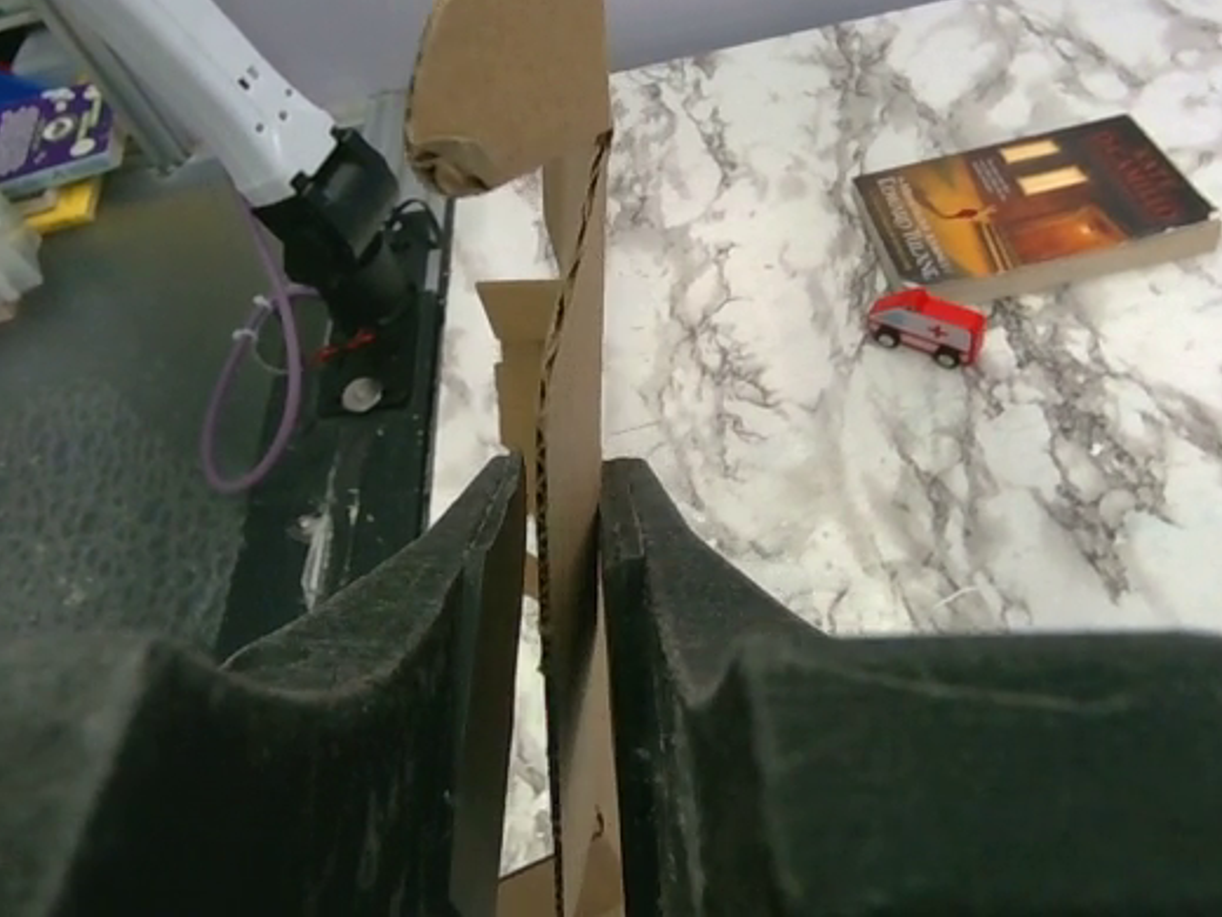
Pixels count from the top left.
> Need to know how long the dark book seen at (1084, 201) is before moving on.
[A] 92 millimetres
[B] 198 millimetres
[B]
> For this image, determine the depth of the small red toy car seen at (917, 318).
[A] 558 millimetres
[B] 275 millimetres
[A]
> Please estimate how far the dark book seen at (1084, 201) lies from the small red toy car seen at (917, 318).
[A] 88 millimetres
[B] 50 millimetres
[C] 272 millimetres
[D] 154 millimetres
[D]
